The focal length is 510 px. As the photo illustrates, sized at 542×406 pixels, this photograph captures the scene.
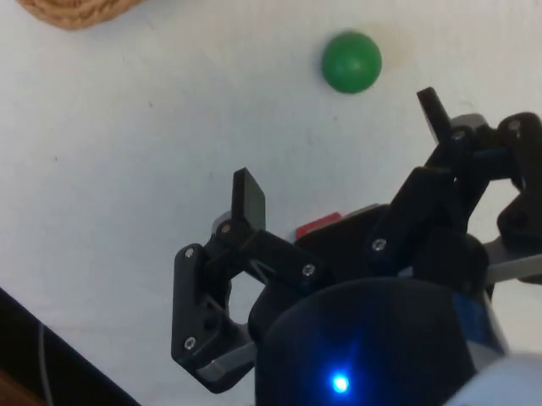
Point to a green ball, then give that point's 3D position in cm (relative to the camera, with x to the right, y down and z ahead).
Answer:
(351,60), at (5.4, -10.5, 35.9)

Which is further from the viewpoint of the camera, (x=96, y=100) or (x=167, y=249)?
(x=167, y=249)

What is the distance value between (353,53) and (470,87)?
0.117m

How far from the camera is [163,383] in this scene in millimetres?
751

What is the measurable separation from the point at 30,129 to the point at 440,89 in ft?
1.142

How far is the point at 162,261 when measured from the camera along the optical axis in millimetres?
567

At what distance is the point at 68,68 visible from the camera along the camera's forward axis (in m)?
0.410

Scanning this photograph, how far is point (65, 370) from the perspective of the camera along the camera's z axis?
0.790 metres

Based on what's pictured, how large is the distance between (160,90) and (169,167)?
7.9 cm

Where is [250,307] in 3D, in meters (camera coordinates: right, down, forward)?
(-0.027, 0.115, 0.619)

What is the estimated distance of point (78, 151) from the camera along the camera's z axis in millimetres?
466

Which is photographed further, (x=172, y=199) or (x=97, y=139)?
(x=172, y=199)

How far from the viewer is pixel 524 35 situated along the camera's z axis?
0.383m

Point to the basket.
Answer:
[80, 11]

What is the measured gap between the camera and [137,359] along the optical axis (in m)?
0.707

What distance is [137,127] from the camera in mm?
446

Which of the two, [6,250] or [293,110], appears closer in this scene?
[293,110]

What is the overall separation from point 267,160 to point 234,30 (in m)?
0.122

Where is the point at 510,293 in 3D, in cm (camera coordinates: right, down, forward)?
(27.1, 9.2, 59.2)
